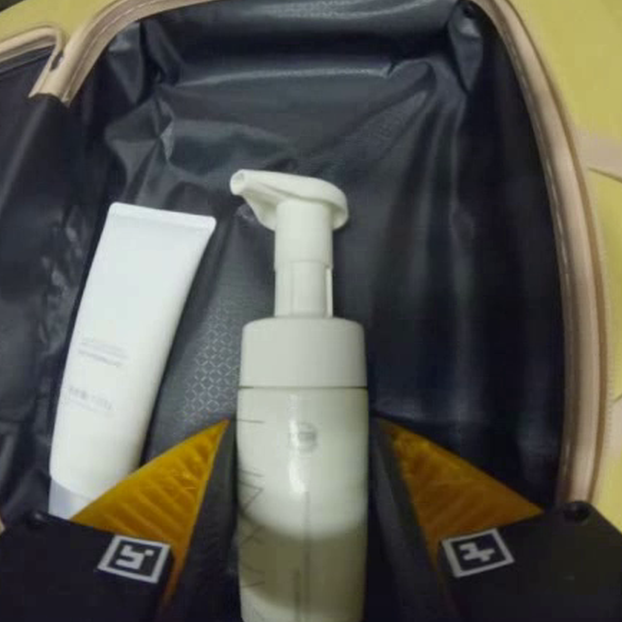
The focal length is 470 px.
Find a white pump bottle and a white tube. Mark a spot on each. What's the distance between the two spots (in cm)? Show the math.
White pump bottle: pixel (303, 400), depth ~ 11.1 cm
White tube: pixel (156, 240), depth ~ 21.3 cm
Offset across the image ~ 8.2 cm
Depth offset = 21.3 - 11.1 = 10.2 cm
Straight-line distance = sqrt(offset across the image**2 + depth offset**2) = sqrt(8.2**2 + 10.2**2) = 13.1 cm
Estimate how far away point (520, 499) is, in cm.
8.2
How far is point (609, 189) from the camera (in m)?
0.191
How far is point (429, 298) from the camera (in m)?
0.186
